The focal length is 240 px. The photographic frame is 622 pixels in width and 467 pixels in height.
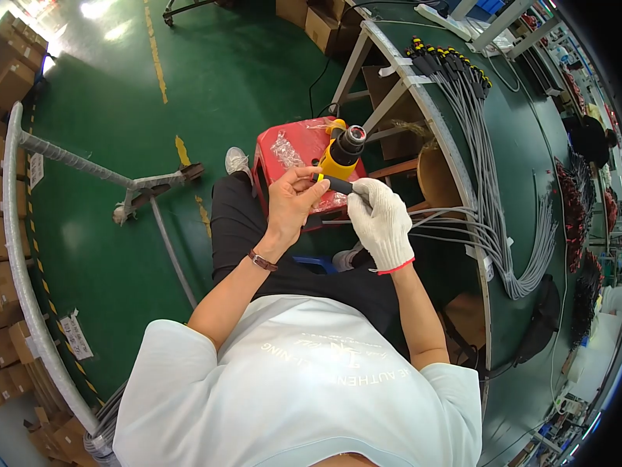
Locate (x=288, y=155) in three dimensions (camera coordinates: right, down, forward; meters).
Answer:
(-0.057, -0.208, 0.618)

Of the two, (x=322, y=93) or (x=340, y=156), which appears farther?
(x=322, y=93)

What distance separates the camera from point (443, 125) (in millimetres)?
388

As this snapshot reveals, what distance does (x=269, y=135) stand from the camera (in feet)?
2.021

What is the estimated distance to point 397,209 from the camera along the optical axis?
0.318 m

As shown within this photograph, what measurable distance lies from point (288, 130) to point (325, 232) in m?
0.547

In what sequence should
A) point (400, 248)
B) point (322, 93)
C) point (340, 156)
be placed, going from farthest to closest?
point (322, 93) > point (340, 156) > point (400, 248)

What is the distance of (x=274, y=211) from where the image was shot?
0.342 metres

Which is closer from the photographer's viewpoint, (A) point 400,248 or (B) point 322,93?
(A) point 400,248

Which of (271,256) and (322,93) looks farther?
(322,93)

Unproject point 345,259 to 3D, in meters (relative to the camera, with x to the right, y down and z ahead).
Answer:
(0.145, 0.108, 1.002)

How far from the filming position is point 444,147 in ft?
1.295

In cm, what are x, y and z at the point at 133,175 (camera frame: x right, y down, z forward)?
(-101.4, -35.1, 107.7)

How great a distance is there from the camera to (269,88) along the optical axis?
3.320ft

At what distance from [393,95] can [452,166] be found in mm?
338

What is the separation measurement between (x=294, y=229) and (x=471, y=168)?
381 millimetres

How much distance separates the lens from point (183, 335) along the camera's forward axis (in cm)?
24.7

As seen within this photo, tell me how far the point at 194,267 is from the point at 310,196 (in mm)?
895

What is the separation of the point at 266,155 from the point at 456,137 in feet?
1.549

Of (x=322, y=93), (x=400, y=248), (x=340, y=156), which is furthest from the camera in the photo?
(x=322, y=93)

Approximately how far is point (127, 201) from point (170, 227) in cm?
26.9

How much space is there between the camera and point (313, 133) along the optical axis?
635mm

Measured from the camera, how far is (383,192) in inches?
12.76
